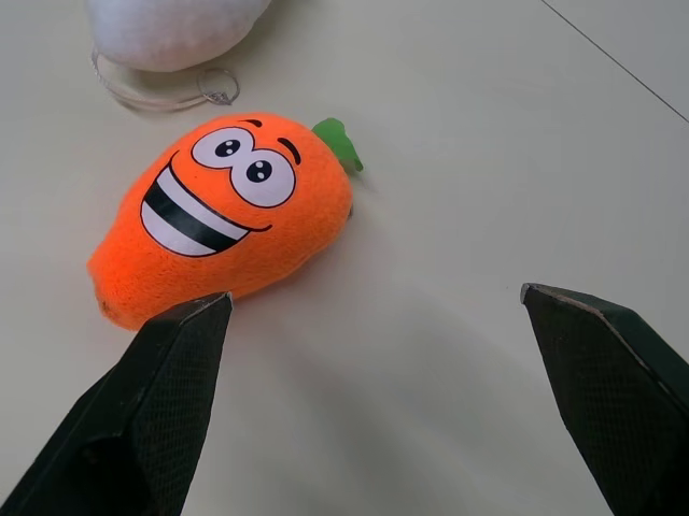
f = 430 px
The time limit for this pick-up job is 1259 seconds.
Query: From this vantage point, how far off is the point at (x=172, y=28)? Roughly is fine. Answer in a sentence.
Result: The camera is 7 in from the point at (x=172, y=28).
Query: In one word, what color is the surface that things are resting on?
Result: White
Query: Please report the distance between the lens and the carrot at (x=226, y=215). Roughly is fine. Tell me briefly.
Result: Maybe 6 in.
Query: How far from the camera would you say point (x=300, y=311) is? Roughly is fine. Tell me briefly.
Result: Looks like 7 in.
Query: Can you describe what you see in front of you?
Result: An orange plush toy with a big cartoon grin and a green leaf lies on a plain, pale surface. Above it, part of a rounded white object is visible, with a loop of cord and a small ring beside it. My two dark gripper fingers reach in from the lower corners, with nothing between them.
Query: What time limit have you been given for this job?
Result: 1259 seconds
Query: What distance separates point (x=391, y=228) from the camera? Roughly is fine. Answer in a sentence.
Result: Its depth is about 8 in.
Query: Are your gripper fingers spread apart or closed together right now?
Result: Spread apart
